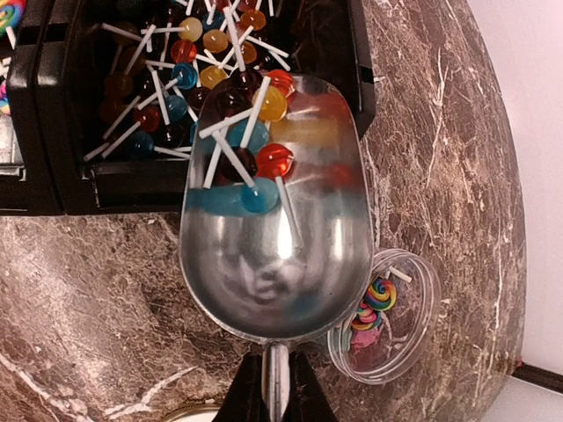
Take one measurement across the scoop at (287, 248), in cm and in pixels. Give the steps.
Actual size ≈ 6.3 cm
Endpoints: (180, 255), (372, 243)
Size in the image = √((372 − 180)² + (255 − 243)²) = 192 px
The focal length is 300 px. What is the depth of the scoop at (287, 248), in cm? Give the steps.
Depth = focal length × actual size ÷ size in the image = 300 × 6.3 ÷ 192 = 9.8 cm
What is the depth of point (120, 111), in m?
0.127
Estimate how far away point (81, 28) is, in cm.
7.0
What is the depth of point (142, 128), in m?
0.133
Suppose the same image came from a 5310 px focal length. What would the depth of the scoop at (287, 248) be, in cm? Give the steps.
Depth = focal length × actual size ÷ size in the image = 5310 × 6.3 ÷ 192 = 174.2 cm
